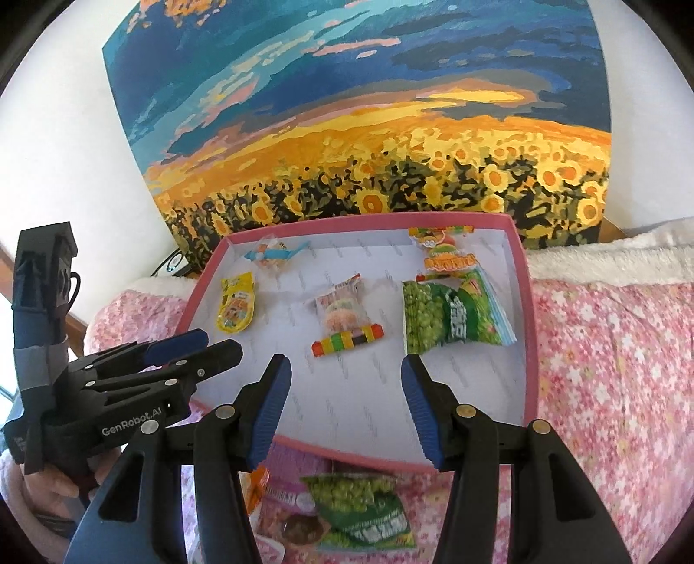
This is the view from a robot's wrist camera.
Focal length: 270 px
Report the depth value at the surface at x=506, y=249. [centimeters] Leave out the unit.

17.7

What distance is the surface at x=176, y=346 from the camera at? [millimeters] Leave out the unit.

171

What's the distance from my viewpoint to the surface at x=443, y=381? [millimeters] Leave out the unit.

154

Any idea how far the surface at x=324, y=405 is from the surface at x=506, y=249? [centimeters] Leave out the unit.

17.6

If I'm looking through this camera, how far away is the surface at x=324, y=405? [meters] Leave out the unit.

0.169

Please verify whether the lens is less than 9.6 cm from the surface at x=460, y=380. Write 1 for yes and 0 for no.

0

